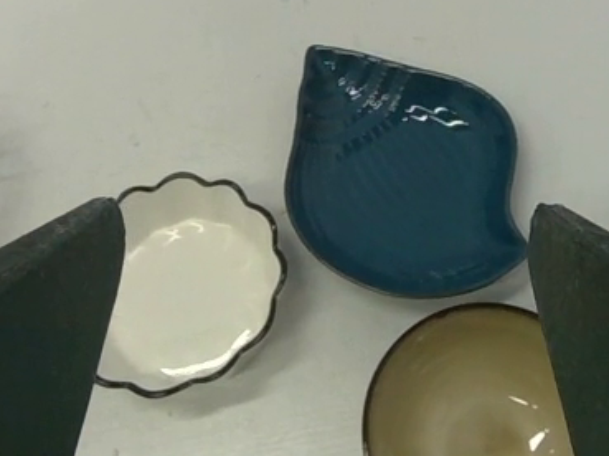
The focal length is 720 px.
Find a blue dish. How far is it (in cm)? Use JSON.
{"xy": [403, 172], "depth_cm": 48.7}
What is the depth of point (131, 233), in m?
0.478
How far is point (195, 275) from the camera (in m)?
0.473
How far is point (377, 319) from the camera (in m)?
0.450
